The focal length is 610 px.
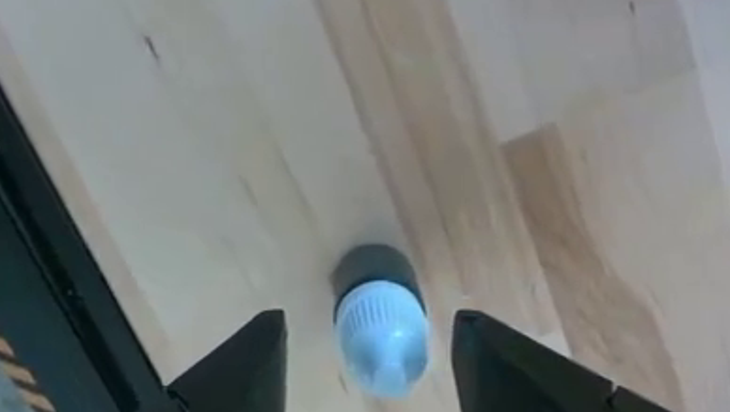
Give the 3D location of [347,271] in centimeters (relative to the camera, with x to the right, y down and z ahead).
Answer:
(-0.4, 1.5, 14.3)

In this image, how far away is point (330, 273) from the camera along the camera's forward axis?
143 mm

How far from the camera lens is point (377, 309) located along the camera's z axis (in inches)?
4.18

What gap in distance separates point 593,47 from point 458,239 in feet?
0.162

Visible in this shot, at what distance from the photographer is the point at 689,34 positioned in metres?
0.133

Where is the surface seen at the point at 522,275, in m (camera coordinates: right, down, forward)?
(0.036, 0.016, 0.144)

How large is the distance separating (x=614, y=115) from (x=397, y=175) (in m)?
0.048

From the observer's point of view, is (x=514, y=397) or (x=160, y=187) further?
(x=160, y=187)

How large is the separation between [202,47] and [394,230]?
0.190 feet

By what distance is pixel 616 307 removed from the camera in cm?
14.7

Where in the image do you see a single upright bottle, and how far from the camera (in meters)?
(382, 337), 0.102 meters

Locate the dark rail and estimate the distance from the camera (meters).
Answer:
(10, 187), 0.136 meters

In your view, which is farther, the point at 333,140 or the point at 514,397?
the point at 333,140

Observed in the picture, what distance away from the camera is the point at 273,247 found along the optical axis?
0.141 metres

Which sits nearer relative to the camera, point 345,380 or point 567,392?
point 567,392

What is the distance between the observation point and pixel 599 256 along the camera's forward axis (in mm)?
144

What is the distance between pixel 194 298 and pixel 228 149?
37 mm

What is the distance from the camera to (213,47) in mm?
131

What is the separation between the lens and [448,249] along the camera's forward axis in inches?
5.61
